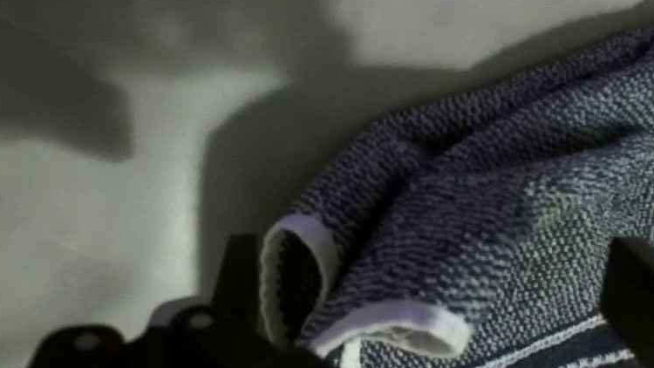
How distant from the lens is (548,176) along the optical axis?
19.3 cm

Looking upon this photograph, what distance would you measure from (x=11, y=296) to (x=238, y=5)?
4.67 inches

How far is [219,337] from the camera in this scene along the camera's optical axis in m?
0.110

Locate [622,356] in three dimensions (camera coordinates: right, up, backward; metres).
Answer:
(0.128, -0.075, -0.279)

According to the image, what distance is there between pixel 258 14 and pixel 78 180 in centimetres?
7.9

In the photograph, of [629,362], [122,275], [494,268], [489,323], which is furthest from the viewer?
[629,362]

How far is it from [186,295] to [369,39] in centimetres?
11.2

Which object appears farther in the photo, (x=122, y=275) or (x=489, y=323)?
(x=489, y=323)

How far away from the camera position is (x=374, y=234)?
0.680 ft

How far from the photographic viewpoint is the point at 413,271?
16.8 cm

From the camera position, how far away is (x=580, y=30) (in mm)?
264

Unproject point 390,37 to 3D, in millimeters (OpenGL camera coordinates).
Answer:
(23, 53, -231)

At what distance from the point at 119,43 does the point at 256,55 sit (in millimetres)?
44

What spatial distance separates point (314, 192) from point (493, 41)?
0.098 meters

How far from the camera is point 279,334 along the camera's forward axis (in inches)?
9.12

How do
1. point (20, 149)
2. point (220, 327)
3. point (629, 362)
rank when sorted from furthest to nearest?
1. point (629, 362)
2. point (20, 149)
3. point (220, 327)

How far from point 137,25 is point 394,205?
0.324 ft

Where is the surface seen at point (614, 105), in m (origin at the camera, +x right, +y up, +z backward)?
(0.104, 0.029, -0.234)

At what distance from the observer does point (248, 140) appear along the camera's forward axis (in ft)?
0.724

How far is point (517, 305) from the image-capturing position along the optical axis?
253 millimetres

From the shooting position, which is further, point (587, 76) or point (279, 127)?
point (587, 76)

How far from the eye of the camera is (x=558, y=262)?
0.823 ft

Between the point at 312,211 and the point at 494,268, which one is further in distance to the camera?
the point at 312,211
